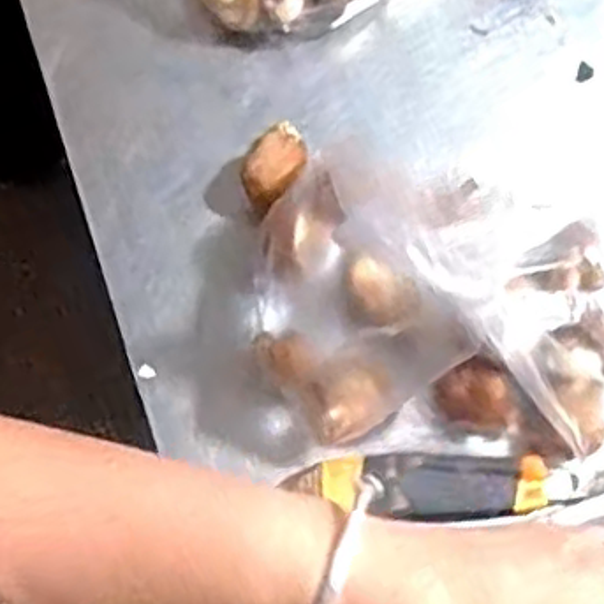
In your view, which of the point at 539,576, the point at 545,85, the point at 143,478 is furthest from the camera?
the point at 545,85

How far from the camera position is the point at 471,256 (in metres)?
0.472

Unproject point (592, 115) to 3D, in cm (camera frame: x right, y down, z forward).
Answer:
(18.8, -12.1, 62.6)

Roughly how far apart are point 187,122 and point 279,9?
9.5 cm

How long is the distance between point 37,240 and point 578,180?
1.356 metres

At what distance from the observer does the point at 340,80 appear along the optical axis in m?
0.650

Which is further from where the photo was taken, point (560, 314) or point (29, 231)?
point (29, 231)

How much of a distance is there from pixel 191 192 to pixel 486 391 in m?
0.232

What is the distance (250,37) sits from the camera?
0.657m

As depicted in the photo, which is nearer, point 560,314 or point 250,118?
point 560,314

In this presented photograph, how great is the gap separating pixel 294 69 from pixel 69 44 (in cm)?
16.0

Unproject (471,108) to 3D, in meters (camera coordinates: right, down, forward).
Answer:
(0.110, -0.127, 0.633)

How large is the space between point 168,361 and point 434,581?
34.0cm

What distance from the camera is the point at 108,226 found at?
63.5 cm

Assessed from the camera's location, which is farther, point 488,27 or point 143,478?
point 488,27

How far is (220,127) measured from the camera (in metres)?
0.645

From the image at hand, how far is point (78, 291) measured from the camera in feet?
6.154

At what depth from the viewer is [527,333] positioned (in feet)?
1.597

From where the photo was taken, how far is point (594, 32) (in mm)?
644

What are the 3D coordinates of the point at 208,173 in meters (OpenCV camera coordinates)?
(-0.061, -0.084, 0.637)

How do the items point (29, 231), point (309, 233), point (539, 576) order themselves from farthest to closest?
point (29, 231) → point (309, 233) → point (539, 576)

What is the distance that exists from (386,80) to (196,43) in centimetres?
13.2

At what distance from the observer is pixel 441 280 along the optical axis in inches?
17.21
